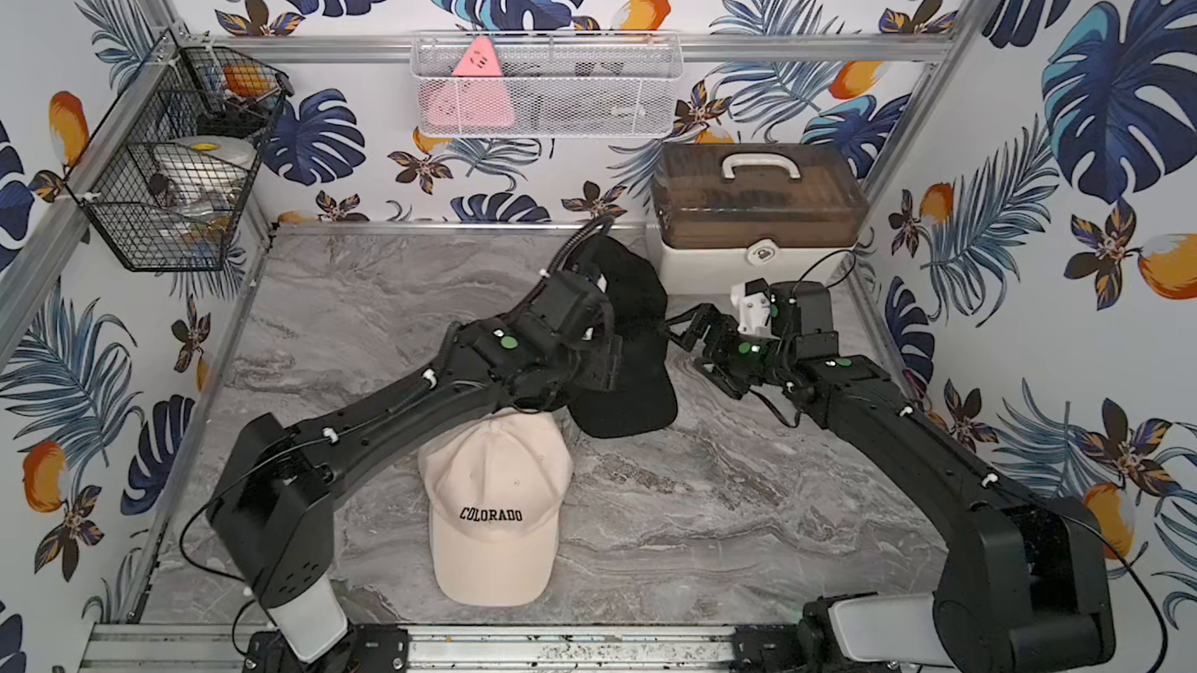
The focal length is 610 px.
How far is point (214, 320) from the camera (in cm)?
109.7
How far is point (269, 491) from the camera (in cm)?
49.5
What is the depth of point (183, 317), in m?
1.006
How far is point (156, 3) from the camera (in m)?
0.875
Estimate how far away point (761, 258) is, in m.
1.022
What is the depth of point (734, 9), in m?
0.919
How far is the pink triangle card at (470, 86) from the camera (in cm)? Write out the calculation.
Edge pixels: (470, 45), (470, 126)
Physical size ≈ 11.6 cm
Apparent size = 126 - 45 = 81 px
Depth = focal length * physical size / apparent size = 610 * 11.6 / 81 = 87.4 cm
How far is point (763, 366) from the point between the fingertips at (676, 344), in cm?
15.3
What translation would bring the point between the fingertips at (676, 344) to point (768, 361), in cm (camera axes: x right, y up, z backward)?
7.3, -0.8, 14.4
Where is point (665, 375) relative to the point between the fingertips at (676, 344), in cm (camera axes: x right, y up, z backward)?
2.0, -6.3, -15.3
